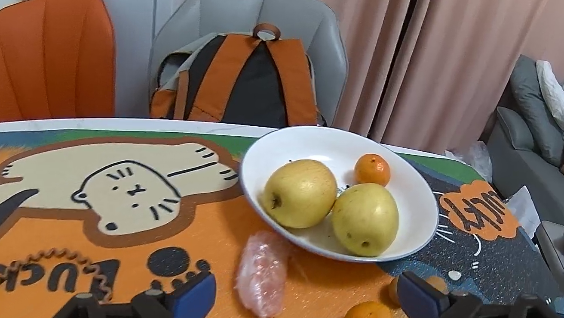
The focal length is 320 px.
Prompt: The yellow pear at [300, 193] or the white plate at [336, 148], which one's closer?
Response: The nearer one is the yellow pear.

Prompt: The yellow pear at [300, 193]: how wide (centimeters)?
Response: Best guess: 5.7 cm.

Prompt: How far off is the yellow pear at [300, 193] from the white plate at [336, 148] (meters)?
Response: roughly 0.151 m

